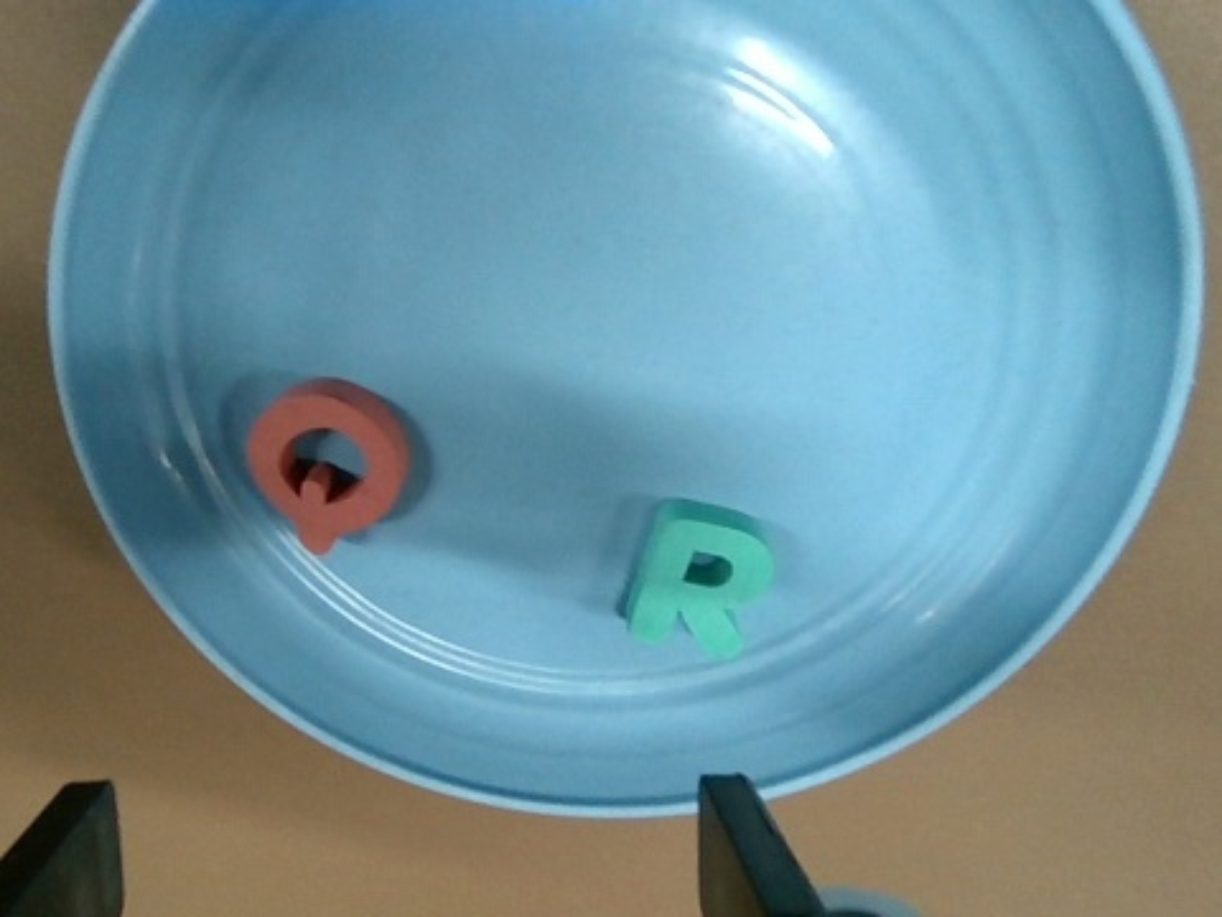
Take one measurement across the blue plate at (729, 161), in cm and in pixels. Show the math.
Actual size ≈ 19.2 cm
Opposite edges: (52, 315), (1197, 315)
Size in the image = 1197 - 52 = 1145 px
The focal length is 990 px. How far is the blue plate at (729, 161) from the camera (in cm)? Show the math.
Depth = focal length · actual size / size in the image = 990 · 19.2 / 1145 = 16.6 cm
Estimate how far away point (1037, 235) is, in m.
0.17
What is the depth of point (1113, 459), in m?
0.17
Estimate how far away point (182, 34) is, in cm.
15.7
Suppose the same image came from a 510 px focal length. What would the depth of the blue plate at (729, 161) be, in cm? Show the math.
Depth = focal length · actual size / size in the image = 510 · 19.2 / 1145 = 8.6 cm
